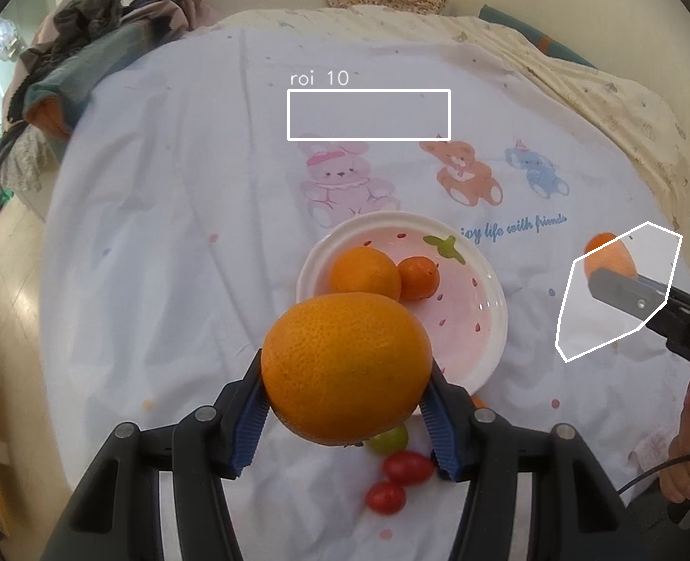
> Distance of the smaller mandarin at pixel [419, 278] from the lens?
Roughly 25.3cm.
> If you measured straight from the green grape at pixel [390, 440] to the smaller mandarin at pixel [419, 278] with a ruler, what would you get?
Somewhere around 13.9cm.
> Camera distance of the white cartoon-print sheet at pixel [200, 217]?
28.1cm.
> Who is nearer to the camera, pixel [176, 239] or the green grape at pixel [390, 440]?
Closer: the green grape at pixel [390, 440]
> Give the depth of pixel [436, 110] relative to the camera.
The depth is 42.7cm.
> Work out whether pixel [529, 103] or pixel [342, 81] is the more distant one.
Looks like pixel [529, 103].
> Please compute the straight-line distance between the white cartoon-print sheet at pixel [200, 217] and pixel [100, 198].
Just about 14.8cm.
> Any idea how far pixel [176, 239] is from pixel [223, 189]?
Around 8.0cm.
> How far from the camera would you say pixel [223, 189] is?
Estimated at 30.0cm.
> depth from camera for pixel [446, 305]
Roughly 28.1cm.
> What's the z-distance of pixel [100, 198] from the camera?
Approximately 25.2cm.
